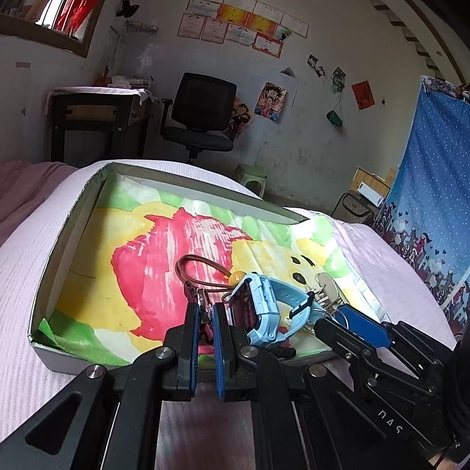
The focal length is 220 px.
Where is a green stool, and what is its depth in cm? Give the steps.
Location: (250, 179)
Opposite edges: (236, 167), (265, 187)
Size in pixels = √((265 − 236)² + (187 − 167)²) = 35 px
Real size ≈ 29.0 cm
Depth = focal length × real size / size in pixels = 220 × 29.0 / 35 = 182.3 cm
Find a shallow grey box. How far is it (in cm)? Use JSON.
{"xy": [64, 231], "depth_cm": 13.2}
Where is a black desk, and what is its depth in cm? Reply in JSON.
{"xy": [100, 119], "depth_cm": 71.3}
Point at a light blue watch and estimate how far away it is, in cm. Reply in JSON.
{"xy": [263, 307], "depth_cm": 12.4}
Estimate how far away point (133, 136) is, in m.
1.69
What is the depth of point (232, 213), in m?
0.33
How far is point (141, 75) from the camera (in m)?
1.37
